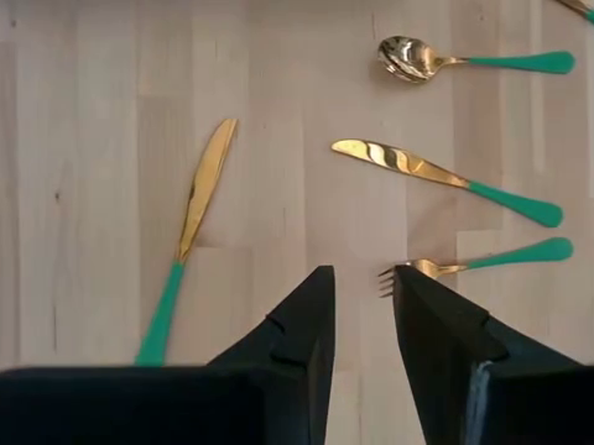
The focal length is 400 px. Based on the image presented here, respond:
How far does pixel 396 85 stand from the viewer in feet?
1.185

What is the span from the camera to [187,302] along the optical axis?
34.9 cm

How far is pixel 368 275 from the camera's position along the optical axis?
1.176ft

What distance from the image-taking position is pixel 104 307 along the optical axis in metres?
0.345

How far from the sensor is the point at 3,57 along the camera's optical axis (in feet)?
1.121

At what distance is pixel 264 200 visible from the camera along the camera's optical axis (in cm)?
35.4

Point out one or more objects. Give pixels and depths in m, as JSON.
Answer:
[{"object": "silverware", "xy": [436, 171], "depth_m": 0.362}]

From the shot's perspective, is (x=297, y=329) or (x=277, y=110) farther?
(x=277, y=110)

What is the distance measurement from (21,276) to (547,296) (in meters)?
0.464

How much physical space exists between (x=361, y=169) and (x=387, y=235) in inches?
2.50

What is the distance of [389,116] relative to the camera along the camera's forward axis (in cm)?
36.1

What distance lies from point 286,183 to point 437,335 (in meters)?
0.289

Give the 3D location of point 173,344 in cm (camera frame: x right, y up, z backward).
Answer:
(-10.3, -10.3, -34.8)

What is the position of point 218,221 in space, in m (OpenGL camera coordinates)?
(-0.066, 0.001, -0.351)

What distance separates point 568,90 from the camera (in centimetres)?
37.1

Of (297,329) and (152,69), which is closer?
(297,329)

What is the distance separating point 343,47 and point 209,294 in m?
0.248
